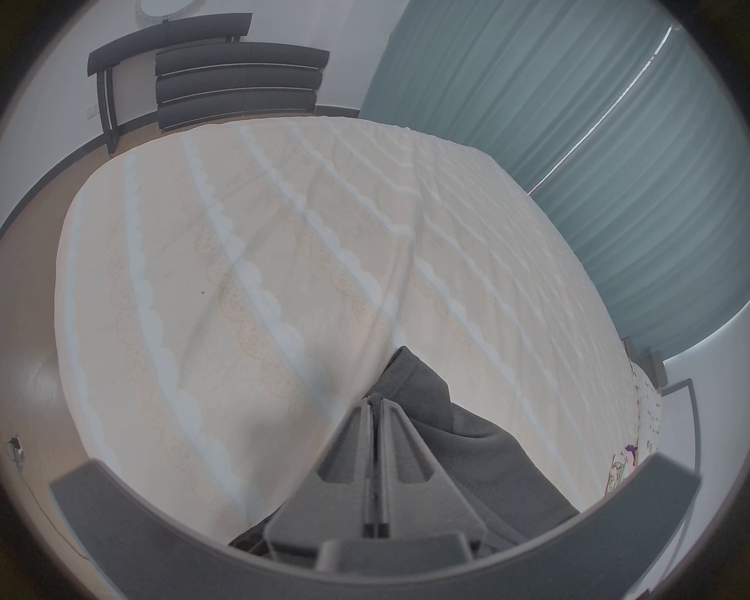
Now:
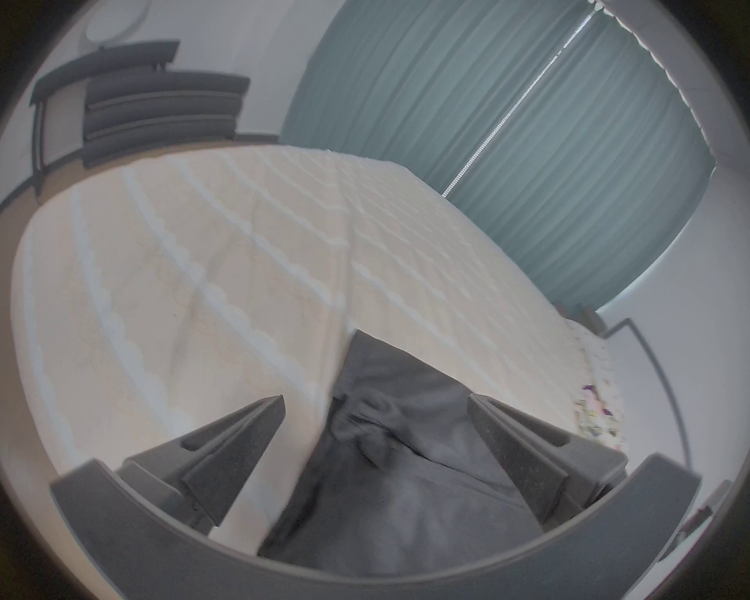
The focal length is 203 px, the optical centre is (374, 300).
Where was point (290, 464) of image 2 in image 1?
[285, 477]
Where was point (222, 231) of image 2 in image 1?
[273, 204]
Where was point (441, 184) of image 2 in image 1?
[526, 182]
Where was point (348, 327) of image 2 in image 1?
[393, 338]
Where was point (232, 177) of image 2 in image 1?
[296, 147]
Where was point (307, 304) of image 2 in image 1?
[350, 301]
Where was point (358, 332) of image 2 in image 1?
[403, 348]
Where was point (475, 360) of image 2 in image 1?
[529, 400]
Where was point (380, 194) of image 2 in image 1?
[460, 181]
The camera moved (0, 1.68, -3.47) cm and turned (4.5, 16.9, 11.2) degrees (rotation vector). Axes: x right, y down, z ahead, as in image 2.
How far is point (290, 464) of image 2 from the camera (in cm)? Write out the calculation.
Same point in image 1: (285, 477)
Lens distortion: too large to triangulate
Estimated depth ≈ 9.8 cm
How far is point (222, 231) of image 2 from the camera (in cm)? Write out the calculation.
Same point in image 1: (273, 204)
Lens distortion: too large to triangulate
Estimated depth ≈ 17.3 cm
